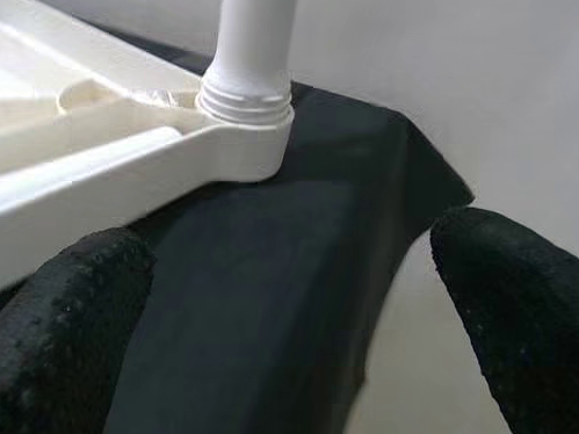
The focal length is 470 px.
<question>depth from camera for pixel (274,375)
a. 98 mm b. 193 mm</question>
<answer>b</answer>
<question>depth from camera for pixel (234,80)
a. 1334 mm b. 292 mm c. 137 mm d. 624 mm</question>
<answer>b</answer>
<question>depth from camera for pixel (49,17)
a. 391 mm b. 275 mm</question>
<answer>a</answer>
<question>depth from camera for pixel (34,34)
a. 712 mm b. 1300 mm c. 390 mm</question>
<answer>c</answer>
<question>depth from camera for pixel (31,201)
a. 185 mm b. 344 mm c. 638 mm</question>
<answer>a</answer>
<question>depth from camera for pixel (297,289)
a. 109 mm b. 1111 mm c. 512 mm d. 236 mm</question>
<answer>d</answer>
